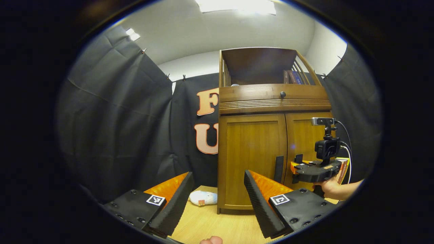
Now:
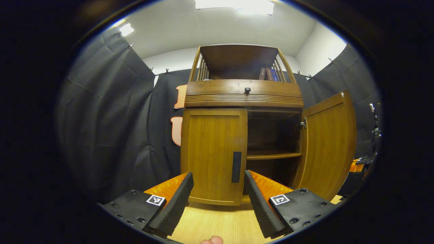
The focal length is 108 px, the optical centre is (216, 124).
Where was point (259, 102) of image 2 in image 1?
[293, 106]
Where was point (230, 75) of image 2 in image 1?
[253, 79]
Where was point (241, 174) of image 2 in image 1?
[281, 178]
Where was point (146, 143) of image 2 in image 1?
[169, 152]
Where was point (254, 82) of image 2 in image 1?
[286, 86]
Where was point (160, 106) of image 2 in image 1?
[181, 113]
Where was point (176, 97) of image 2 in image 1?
[197, 103]
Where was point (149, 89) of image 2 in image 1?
[168, 96]
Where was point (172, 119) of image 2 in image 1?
[196, 126]
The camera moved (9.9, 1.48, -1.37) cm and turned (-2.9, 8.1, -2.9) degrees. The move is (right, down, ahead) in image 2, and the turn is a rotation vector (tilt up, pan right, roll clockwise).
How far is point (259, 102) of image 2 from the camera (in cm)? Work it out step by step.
In image 1: (293, 106)
Lens distortion: too large to triangulate
Depth by eye ≈ 43.1 cm
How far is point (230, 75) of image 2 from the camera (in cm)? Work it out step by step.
In image 1: (253, 79)
Lens distortion: too large to triangulate
Depth by eye ≈ 87.9 cm
